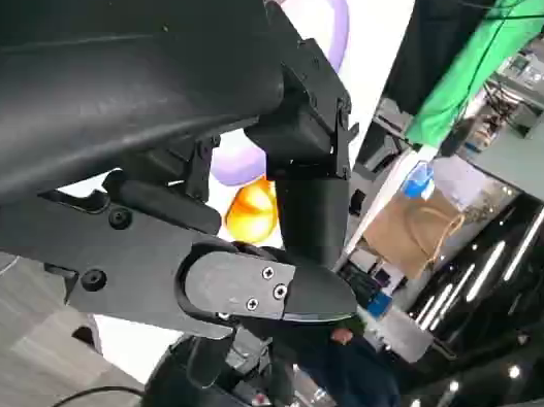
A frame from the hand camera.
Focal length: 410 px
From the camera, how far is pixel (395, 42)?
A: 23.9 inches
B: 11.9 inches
A
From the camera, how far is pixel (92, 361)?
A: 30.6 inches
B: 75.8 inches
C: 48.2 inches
B
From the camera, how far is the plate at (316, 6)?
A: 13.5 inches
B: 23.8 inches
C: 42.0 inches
A
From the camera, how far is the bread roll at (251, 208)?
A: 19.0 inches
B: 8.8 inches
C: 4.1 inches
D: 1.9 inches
A
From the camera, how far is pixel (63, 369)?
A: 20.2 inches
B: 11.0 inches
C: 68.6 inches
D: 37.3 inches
C
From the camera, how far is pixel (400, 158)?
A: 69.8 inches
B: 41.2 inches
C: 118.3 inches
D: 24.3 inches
B
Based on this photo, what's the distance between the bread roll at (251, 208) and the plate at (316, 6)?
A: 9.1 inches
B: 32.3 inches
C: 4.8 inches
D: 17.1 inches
A
